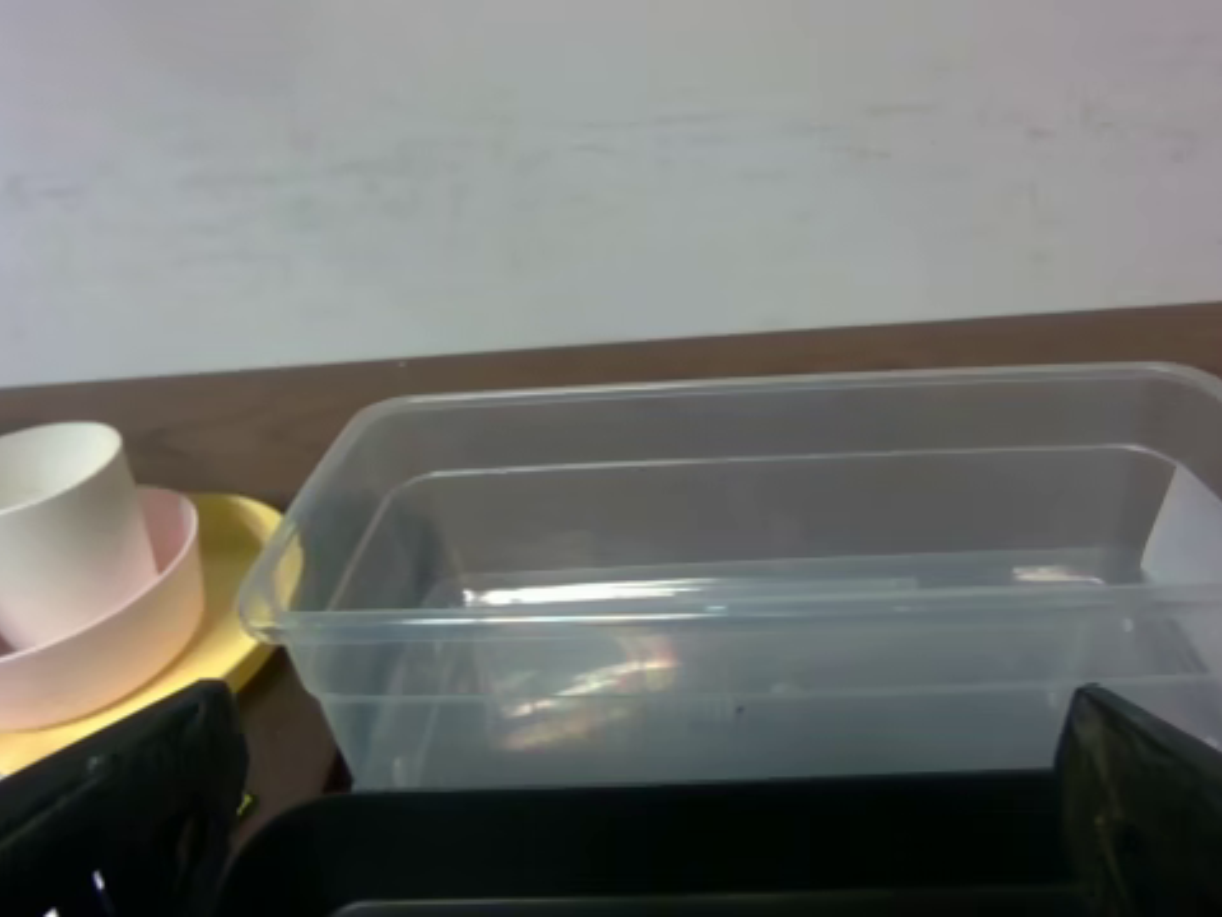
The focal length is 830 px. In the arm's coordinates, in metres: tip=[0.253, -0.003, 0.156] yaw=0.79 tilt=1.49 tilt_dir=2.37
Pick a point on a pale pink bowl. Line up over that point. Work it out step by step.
Pale pink bowl: pixel (3, 689)
Spot straight below the gripper: below the picture
Error right in the picture ≈ -0.243 m
Error up in the picture ≈ 0.146 m
Picture right, in the arm's axes = (cos(yaw), sin(yaw)) = (cos(0.79), sin(0.79)) = (0.704, 0.710)
Picture up, in the arm's axes = (-sin(yaw), cos(yaw)) = (-0.710, 0.704)
Move = error right × picture right + error up × picture up = -0.243 × (0.704, 0.710) + 0.146 × (-0.710, 0.704) = (-0.275, -0.070) m
Goal = tip + move = (0.253, -0.003) + (-0.275, -0.070) = (-0.022, -0.073) m
Length of the move = √((-0.275)² + (-0.070)²) = 0.284 m
Lined up before moving (within 0.02 m)? 0.284 ≥ 0.02, so no
